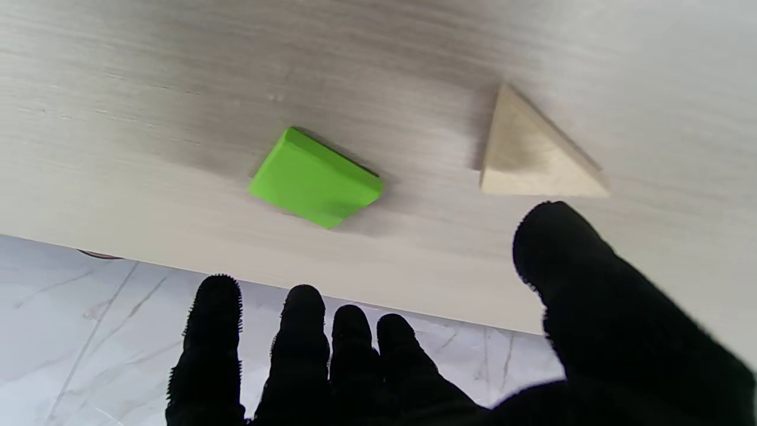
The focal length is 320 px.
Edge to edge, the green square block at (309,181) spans 5cm.
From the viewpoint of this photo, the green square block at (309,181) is 14cm away.
